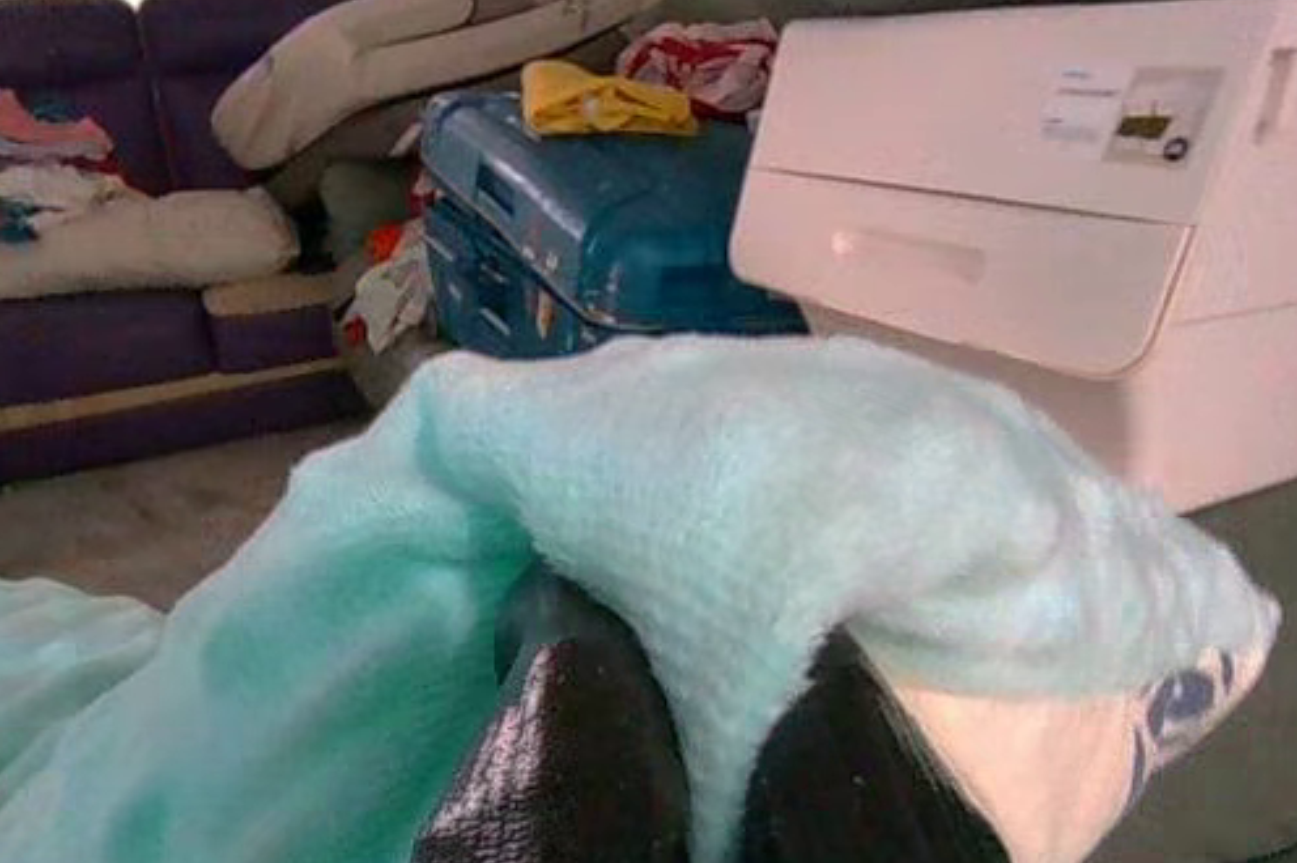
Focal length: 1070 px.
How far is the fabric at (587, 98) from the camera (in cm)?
113.6
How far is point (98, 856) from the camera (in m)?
0.110
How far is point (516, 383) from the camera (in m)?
0.105
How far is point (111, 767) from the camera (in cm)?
11.6
